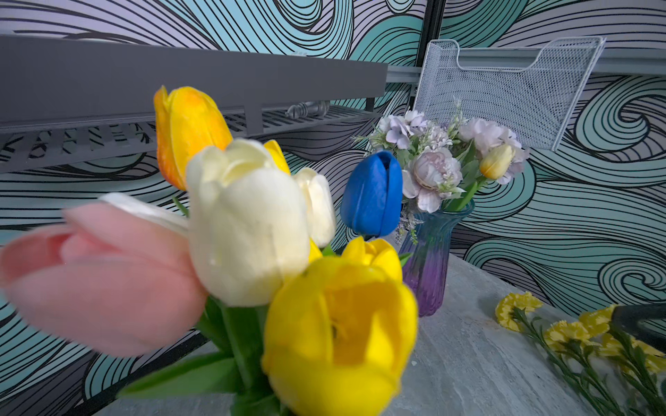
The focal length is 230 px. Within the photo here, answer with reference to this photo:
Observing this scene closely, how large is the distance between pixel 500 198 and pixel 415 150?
346mm

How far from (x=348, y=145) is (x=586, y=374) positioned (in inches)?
21.08

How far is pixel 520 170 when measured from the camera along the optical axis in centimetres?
35.4

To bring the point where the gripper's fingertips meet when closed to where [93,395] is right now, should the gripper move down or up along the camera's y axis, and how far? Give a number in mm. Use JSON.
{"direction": "down", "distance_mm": 200}

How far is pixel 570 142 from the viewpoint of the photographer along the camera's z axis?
441 millimetres

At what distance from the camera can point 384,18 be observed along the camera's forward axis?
0.452 meters

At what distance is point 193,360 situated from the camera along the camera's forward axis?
0.077 m

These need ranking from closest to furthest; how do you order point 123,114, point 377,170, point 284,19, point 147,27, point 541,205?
point 377,170 < point 123,114 < point 147,27 < point 284,19 < point 541,205

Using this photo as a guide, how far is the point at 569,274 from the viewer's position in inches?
19.65

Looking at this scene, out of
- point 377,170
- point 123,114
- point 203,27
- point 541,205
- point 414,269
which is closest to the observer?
point 377,170

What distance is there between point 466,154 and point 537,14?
31.4 cm

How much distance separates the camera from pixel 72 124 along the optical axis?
0.436 feet

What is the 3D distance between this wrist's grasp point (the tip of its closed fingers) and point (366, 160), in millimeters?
85

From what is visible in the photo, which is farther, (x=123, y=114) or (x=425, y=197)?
(x=425, y=197)

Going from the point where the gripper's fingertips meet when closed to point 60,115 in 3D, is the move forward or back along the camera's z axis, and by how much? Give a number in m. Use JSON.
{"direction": "forward", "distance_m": 0.032}

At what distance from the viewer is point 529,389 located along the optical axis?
1.145 feet

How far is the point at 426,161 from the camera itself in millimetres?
255

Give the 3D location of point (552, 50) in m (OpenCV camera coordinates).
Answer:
(0.353, -0.239, 0.367)

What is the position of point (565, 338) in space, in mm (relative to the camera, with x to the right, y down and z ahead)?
(388, 192, 380)

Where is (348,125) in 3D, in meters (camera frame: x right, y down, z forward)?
(0.042, -0.175, 0.503)

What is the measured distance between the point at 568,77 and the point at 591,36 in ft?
0.319

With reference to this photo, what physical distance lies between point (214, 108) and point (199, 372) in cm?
9.9

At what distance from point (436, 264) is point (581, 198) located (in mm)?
328

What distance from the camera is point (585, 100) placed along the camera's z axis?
1.353ft

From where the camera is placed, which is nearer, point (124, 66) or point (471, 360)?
point (124, 66)

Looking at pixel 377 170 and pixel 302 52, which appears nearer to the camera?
pixel 377 170

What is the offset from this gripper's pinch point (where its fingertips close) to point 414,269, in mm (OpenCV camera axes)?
(155, 46, 326)
